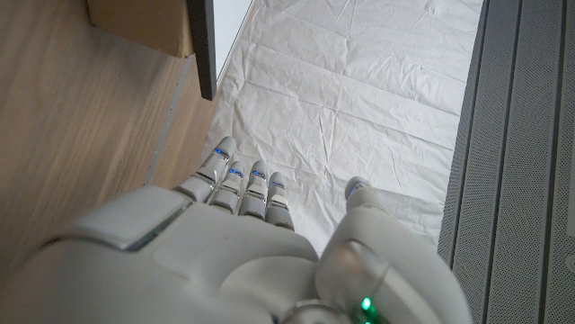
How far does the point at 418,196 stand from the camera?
68.8 centimetres

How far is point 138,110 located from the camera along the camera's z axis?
0.210 meters

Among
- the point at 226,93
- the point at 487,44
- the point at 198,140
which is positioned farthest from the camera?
the point at 487,44

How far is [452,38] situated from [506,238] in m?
1.047

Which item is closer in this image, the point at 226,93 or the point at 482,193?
the point at 226,93

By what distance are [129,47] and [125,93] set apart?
0.121 ft

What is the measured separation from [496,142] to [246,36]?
1.609 m

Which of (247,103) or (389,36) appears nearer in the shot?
(247,103)

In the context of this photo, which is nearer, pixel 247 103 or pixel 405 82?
pixel 247 103

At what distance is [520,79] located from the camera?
1.224 meters

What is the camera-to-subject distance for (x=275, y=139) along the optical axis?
1.909 feet

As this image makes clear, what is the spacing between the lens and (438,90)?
0.731 meters

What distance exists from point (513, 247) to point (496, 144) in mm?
577

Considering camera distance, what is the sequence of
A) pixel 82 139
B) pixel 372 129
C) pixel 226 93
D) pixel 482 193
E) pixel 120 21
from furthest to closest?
pixel 482 193, pixel 372 129, pixel 226 93, pixel 82 139, pixel 120 21

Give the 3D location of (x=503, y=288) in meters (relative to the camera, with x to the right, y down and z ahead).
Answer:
(1.148, 0.586, 1.040)

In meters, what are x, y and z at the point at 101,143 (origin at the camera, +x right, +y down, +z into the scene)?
(-0.157, -0.019, 0.172)

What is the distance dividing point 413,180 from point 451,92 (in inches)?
13.87

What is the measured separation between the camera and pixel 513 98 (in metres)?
1.233

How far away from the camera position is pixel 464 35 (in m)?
0.770

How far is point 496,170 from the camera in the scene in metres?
1.212

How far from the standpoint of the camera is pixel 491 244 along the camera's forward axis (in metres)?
1.136

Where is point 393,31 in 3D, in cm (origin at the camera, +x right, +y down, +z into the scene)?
(38.5, -44.1, 70.1)

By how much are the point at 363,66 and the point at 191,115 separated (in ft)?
1.886
